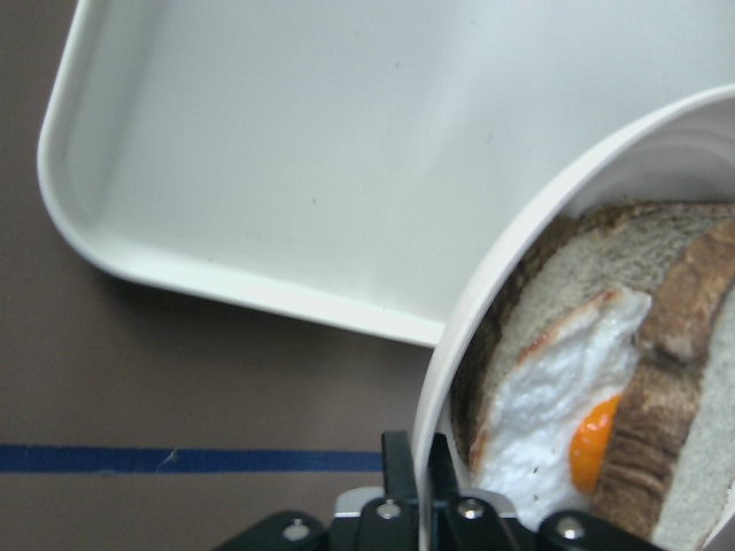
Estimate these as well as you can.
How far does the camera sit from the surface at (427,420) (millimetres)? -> around 144 millimetres
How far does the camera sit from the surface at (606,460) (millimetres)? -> around 172 millimetres
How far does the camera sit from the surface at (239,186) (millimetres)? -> around 192 millimetres
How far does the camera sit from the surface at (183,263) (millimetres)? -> around 187 millimetres
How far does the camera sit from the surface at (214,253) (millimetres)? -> around 192 millimetres
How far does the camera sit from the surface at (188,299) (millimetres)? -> around 194 millimetres
